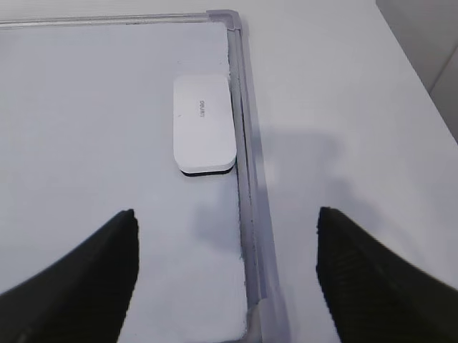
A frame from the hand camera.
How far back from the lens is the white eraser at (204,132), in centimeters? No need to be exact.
36

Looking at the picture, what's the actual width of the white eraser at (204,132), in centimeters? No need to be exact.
6

